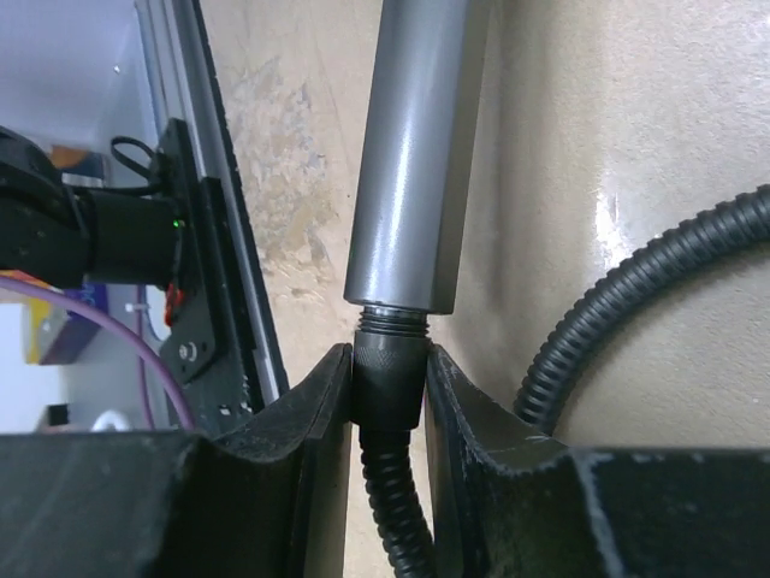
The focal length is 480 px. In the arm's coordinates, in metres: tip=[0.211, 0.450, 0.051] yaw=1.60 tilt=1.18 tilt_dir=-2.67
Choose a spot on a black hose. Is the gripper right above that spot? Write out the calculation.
Black hose: pixel (402, 526)
Where the gripper would land: (459, 352)
Offset right in the picture ≈ 0.015 m (measured in the arm's xy plane; from this camera angle, the point appears left of the landing spot)
Offset up in the picture ≈ -0.046 m
Picture right, in the arm's axes = (cos(yaw), sin(yaw)) = (cos(1.60), sin(1.60)) = (-0.029, 1.000)
Picture up, in the arm's axes = (-sin(yaw), cos(yaw)) = (-1.000, -0.029)
Move = offset right · picture right + offset up · picture up = 0.015 · (-0.029, 1.000) + (-0.046) · (-1.000, -0.029) = (0.046, 0.016) m
New position = tip + move = (0.211, 0.450) + (0.046, 0.016) = (0.257, 0.466) m
Length of the move = √(0.046² + 0.016²) = 0.049 m
Lined up (within 0.02 m)? 0.049 ≥ 0.02, so no
